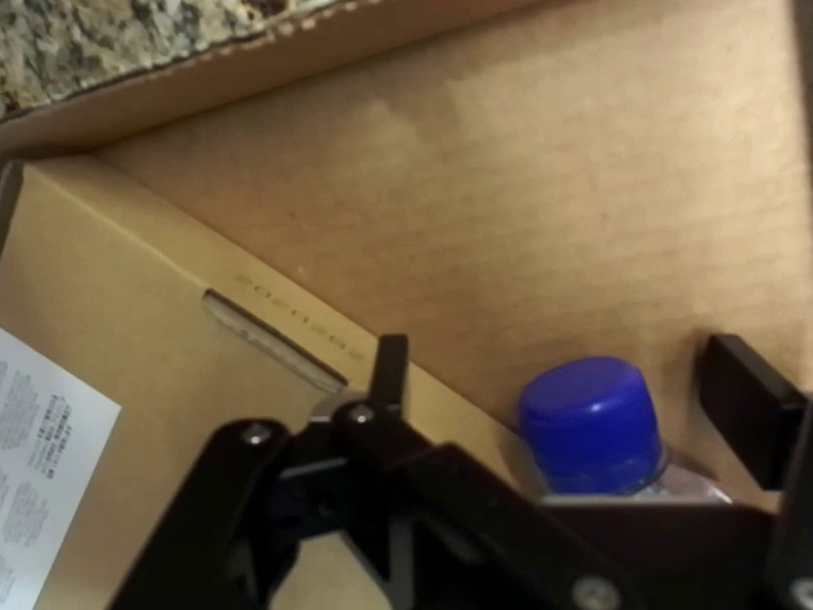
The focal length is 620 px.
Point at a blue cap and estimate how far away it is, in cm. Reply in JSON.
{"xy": [590, 428], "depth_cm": 15.1}
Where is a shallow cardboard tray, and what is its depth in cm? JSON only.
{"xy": [545, 211], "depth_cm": 16.5}
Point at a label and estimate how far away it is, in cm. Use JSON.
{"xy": [44, 457], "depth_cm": 18.0}
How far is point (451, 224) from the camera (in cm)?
17.2
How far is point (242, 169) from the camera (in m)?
0.181
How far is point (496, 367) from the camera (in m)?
0.183
